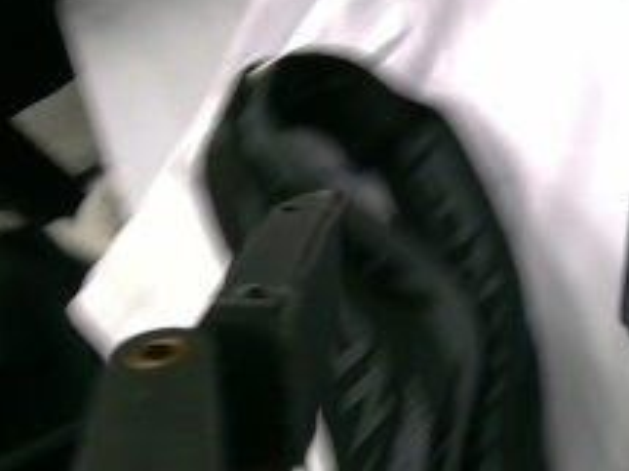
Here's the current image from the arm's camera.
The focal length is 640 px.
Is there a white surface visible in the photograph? Yes, a white surface is visible in the photograph.
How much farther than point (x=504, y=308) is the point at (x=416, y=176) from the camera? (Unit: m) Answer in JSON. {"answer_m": 0.026}
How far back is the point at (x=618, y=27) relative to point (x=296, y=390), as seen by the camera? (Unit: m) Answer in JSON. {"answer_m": 0.108}
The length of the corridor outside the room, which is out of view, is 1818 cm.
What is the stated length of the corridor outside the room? The stated length of the corridor is 1818 cm.
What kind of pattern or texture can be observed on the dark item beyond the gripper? The dark item bears a series of short, slanted ridges or stripes.
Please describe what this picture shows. The picture is a blurry view of a black gripper in front of a dark, open-topped item with ridged sides, which rests on a white surface.
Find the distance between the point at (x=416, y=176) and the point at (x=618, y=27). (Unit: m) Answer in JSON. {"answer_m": 0.083}
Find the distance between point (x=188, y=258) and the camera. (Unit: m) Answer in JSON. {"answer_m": 0.247}
